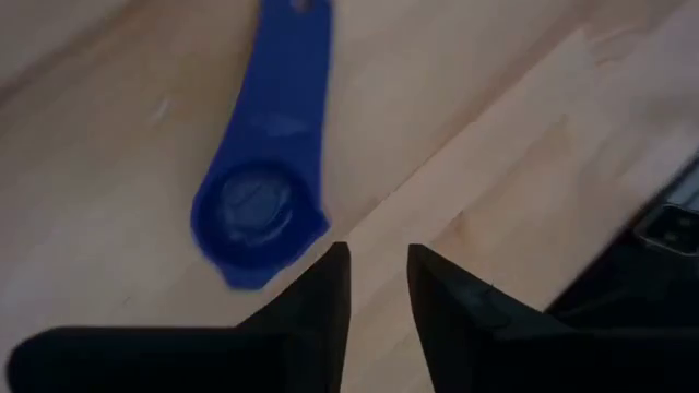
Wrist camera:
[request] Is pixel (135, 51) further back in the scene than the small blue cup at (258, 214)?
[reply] No
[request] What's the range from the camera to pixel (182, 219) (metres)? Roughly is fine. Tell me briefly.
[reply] Pixel (182, 219) sits about 0.16 m away.
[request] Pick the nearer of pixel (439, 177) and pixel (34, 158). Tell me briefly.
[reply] Pixel (34, 158), it seems.
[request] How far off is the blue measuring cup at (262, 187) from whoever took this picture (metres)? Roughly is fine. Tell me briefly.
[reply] 0.16 m or so.
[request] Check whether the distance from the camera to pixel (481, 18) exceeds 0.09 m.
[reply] Yes
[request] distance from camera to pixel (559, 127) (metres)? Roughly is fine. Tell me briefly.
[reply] Close to 0.24 m.
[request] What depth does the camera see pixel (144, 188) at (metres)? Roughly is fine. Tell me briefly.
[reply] 0.14 m from the camera.
